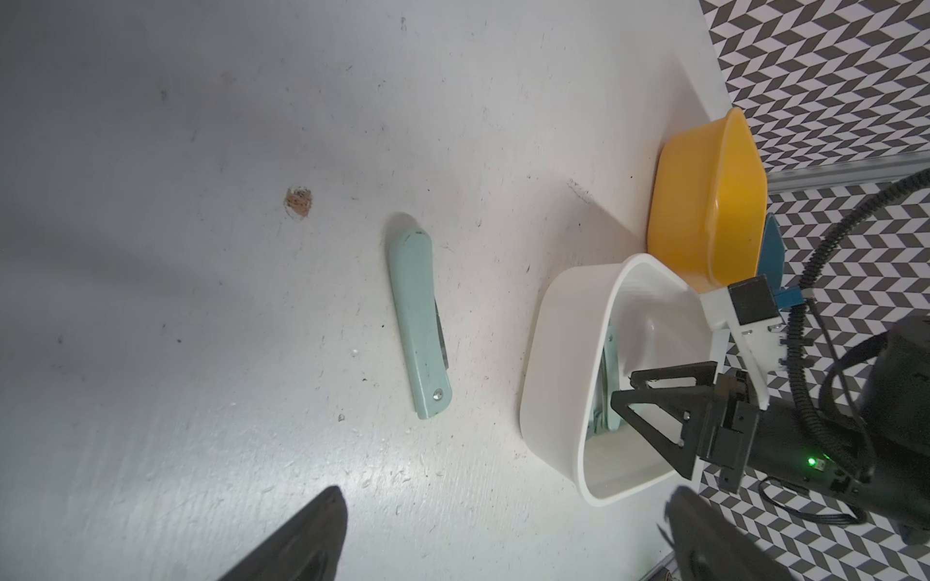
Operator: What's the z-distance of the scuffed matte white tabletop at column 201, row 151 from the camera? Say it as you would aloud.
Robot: twelve centimetres
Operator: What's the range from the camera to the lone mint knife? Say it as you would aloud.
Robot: eighteen centimetres
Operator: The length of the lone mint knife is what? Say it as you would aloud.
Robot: ten centimetres
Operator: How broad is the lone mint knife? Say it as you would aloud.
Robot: two centimetres
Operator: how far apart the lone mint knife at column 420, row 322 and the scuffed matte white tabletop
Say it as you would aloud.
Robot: eleven centimetres
